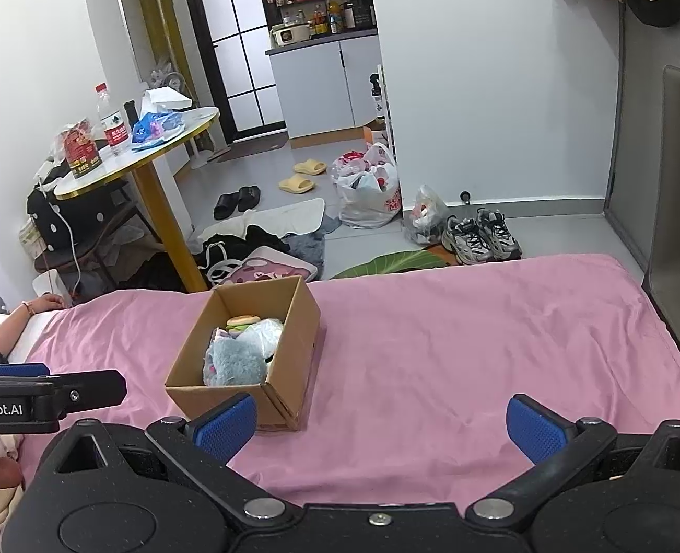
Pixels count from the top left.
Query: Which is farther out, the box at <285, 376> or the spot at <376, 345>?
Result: spot at <376, 345>
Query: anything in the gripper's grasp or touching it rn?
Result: Nothing held between the jaws
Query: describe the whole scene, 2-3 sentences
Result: Black gripper parts with blue pads show at the bottom, over a bed with a pink sheet and an open cardboard box on it. Beyond the bed, shoes, slippers, plastic bags and clothes are on the floor, with a small table holding a bottle and packets on the left. A kitchen counter and a dark-framed glass door are at the back, and part of a person's arm shows at the left edge.
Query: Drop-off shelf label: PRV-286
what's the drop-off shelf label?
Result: The drop-off shelf label is PRV-286.
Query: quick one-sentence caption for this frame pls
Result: An open cardboard box with a fuzzy grey-blue item and other things inside sits on a pink-covered bed, with a cluttered room behind it.
